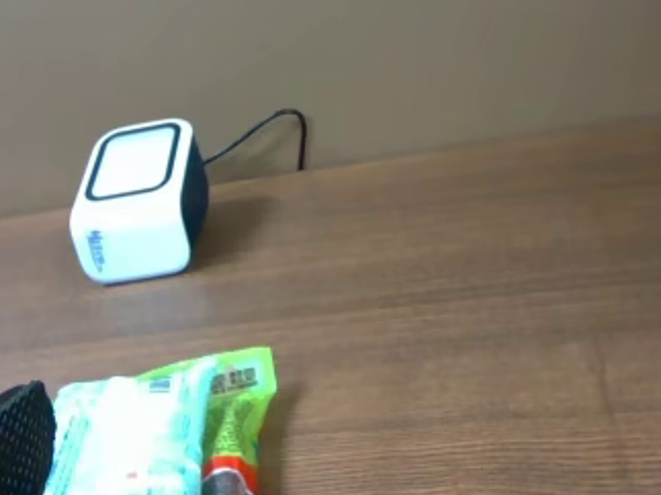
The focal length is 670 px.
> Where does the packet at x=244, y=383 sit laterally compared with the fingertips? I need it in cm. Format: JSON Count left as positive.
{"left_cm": 6.8}
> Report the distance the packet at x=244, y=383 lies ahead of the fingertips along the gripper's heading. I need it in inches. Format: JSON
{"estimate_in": 7.8}
